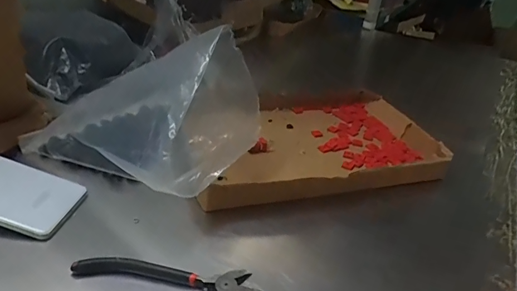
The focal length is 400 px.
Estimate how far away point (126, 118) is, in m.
0.37
